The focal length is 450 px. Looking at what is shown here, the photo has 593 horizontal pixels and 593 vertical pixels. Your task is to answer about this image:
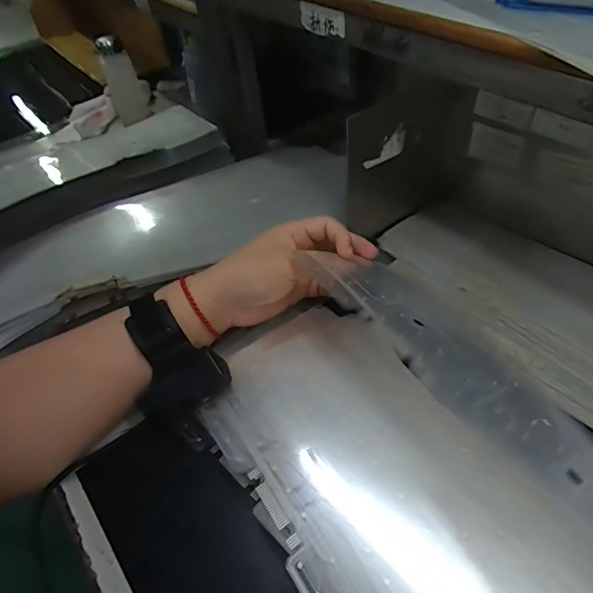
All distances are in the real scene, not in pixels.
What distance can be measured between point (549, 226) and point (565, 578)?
0.343 metres

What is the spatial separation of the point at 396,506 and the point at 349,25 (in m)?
0.378

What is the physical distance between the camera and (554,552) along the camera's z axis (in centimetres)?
25.3

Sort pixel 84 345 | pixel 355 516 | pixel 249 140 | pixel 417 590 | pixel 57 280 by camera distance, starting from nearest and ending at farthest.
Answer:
1. pixel 417 590
2. pixel 355 516
3. pixel 84 345
4. pixel 57 280
5. pixel 249 140

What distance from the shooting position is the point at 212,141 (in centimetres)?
61.2

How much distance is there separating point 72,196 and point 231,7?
0.295m

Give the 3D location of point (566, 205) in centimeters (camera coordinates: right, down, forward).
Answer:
(27.3, -9.1, 45.0)

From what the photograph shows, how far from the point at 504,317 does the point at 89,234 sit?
425 mm

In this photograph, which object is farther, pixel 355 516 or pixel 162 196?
pixel 162 196

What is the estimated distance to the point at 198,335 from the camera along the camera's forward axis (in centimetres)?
37.5

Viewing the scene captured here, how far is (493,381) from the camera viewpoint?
0.918 ft

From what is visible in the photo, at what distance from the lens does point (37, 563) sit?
1.731ft

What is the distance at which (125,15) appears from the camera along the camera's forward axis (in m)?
0.778

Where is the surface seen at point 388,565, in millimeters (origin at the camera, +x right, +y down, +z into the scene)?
(55, 161, 266)

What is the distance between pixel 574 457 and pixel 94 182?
52.7 cm

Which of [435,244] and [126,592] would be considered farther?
[435,244]

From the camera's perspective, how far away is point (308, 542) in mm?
280

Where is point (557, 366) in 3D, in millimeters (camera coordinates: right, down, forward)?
(223, 60, 381)

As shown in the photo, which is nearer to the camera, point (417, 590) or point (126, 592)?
point (417, 590)

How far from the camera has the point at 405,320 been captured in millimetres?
310

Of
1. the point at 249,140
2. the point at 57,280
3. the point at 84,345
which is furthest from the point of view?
the point at 249,140

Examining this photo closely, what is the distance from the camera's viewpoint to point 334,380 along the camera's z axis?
1.157 ft

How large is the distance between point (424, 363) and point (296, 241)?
0.540 feet
